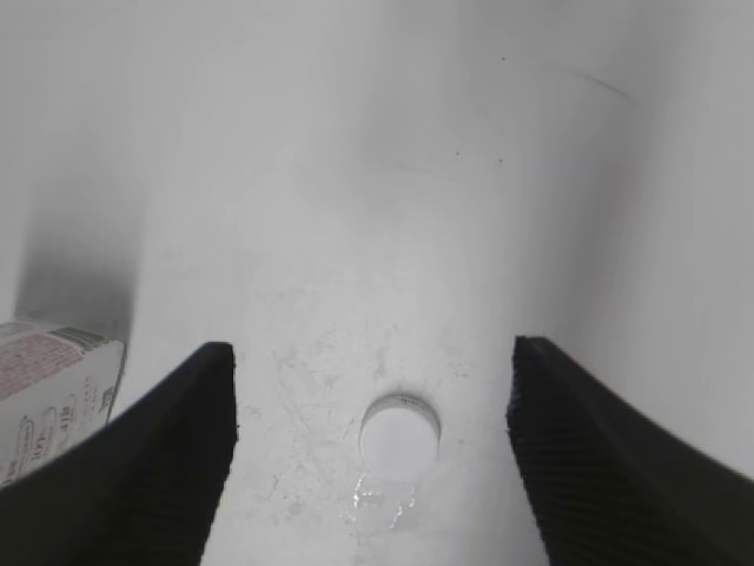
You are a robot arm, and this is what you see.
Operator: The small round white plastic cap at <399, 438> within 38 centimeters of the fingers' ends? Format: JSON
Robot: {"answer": true}
